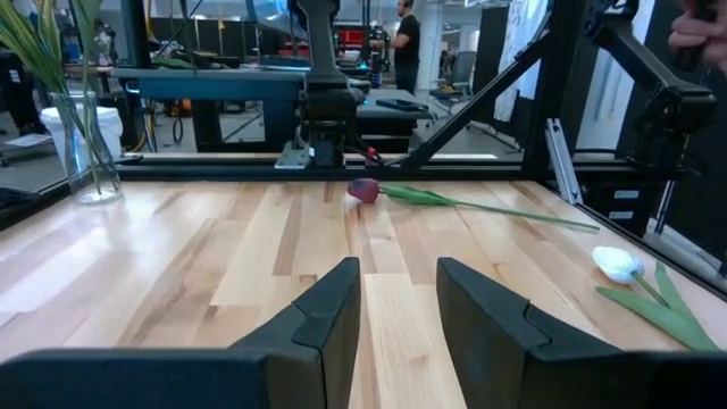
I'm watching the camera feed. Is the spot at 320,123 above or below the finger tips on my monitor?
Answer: above
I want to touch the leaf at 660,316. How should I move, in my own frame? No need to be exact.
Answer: right: 22 cm, down: 13 cm, forward: 15 cm
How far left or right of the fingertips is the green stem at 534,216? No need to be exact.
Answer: right: 21 cm
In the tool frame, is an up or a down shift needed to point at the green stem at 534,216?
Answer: down
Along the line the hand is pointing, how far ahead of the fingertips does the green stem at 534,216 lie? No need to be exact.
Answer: 36 cm
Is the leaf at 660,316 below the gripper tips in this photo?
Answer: yes
